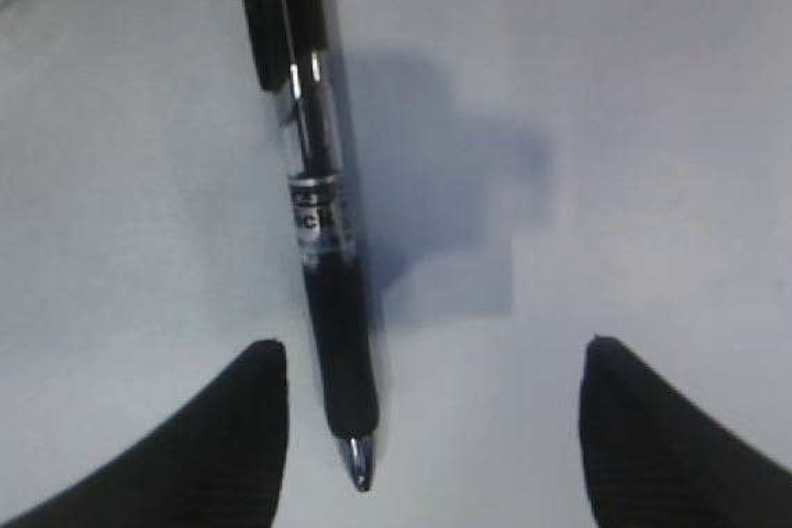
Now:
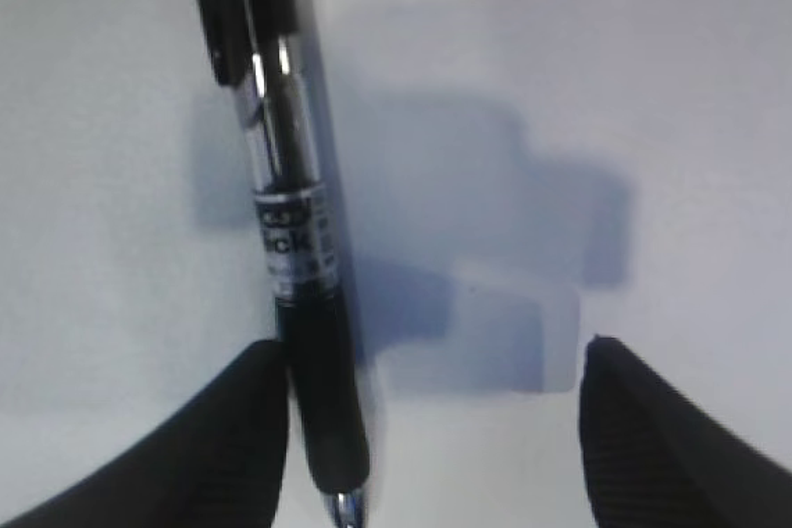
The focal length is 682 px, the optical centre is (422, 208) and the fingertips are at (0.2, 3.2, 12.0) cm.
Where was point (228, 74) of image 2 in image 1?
[270, 82]
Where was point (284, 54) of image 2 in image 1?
[315, 65]
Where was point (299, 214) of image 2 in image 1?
[325, 196]
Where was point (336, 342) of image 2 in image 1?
[353, 305]
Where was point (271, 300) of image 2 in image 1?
[300, 267]
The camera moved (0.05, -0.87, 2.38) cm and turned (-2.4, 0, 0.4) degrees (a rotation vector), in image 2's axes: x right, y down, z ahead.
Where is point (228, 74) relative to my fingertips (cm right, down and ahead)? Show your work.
In image 1: (270, 82)
Lens distortion: small
Corrected for the turn = (270, 82) rotated by (2.4, 0, -0.4) degrees = (268, 53)
Shift in x = 268 - 228 = 40 px
Pixels from centre = 268 - 422 = -154 px
Depth = (focal length · move right - pixels from centre · move ahead) / shift = (682 · 0.05 - (-154) · 2.38) / 40 = (34.1 - (-366.52)) / 40 = 400.62 / 40 = 10.0 cm
Right of the camera = (x - centre x) · depth / focal length = (228 - 422) · 10.0 / 682 = -2.8 cm
Down from the camera = (y - centre y) · depth / focal length = (74 - 208) · 10.0 / 682 = -2.0 cm
Offset = (right, down, depth) - fingertips = (-2.8, -2.0, 10.0) - (0.2, 3.2, 12.0) = (-3.0, -5.2, -2.0) cm
Between the fingers? no
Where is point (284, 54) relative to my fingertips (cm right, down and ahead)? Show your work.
In image 1: (315, 65)
Lens distortion: small
Corrected for the turn = (315, 65) rotated by (2.4, 0, -0.4) degrees = (313, 36)
Shift in x = 313 - 284 = 29 px
Pixels from centre = 313 - 422 = -109 px
Depth = (focal length · move right - pixels from centre · move ahead) / shift = (682 · 0.05 - (-109) · 2.38) / 29 = (34.1 - (-259.42)) / 29 = 293.52 / 29 = 10.1 cm
Right of the camera = (x - centre x) · depth / focal length = (284 - 422) · 10.1 / 682 = -2.0 cm
Down from the camera = (y - centre y) · depth / focal length = (54 - 208) · 10.1 / 682 = -2.3 cm
Offset = (right, down, depth) - fingertips = (-2.0, -2.3, 10.1) - (0.2, 3.2, 12.0) = (-2.2, -5.5, -1.9) cm
Between the fingers? no
